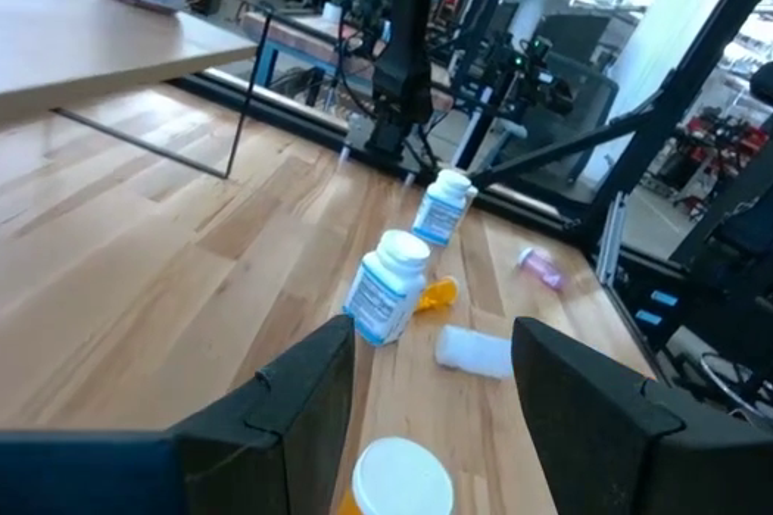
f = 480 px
Which would a tape measure from the camera show a smaller reading for, the white cap at (401, 481) or the white-capped bottle at (387, 287)? the white cap
Printing this photo line by line beginning at the top, would the white-capped bottle at (387, 287) start printing earlier than the white cap at (401, 481)? yes
